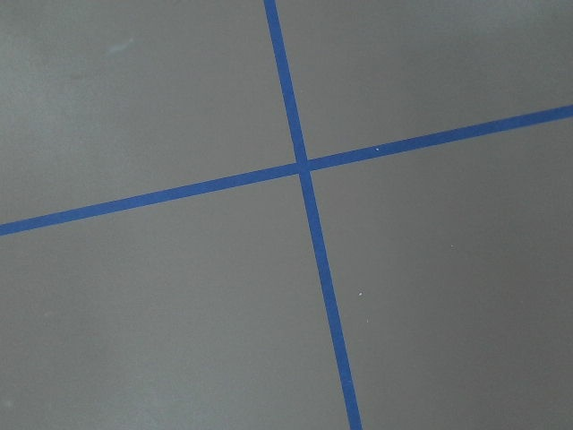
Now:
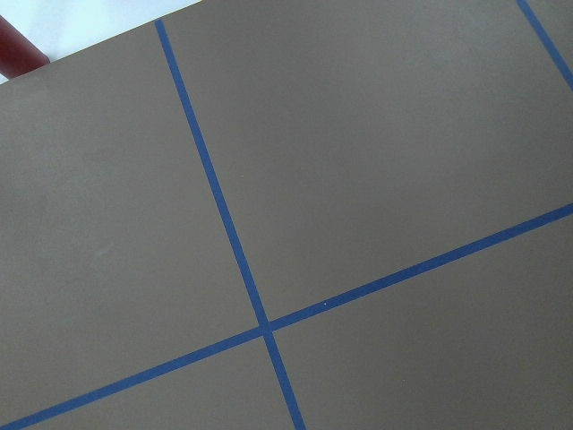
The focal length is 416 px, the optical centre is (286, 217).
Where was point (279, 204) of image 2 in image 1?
[343, 22]
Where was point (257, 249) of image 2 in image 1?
[307, 73]
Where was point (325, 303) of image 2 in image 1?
[377, 148]
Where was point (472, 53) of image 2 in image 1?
out of view
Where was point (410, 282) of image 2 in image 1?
[482, 140]
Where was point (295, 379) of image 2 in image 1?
[327, 226]
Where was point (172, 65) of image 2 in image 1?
out of view
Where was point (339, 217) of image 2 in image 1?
[414, 49]
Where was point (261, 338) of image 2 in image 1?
[297, 176]
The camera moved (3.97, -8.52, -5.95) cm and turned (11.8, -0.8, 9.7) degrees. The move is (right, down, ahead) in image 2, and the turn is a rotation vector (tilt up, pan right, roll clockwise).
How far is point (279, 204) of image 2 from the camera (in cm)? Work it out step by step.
In image 1: (343, 22)
Lens distortion: small
With the camera's turn undone = (343, 22) rotated by (-11.8, 0.8, -9.7) degrees = (320, 111)
Parallax in y = 111 - 204 = -93 px
Pixels from centre = 111 - 217 = -106 px
Depth = (focal length * move down - pixels from centre * move ahead) / parallax = (416 * (-8.52) - (-106) * (-5.95)) / (-93) = (-3544.32 - 630.7) / (-93) = -4175.02 / (-93) = 44.9 cm
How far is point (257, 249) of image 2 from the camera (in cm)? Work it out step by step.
In image 1: (307, 73)
Lens distortion: small
With the camera's turn undone = (307, 73) rotated by (-11.8, 0.8, -9.7) degrees = (295, 161)
Parallax in y = 161 - 249 = -88 px
Pixels from centre = 161 - 217 = -56 px
Depth = (focal length * move down - pixels from centre * move ahead) / parallax = (416 * (-8.52) - (-56) * (-5.95)) / (-88) = (-3544.32 - 333.2) / (-88) = -3877.52 / (-88) = 44.1 cm
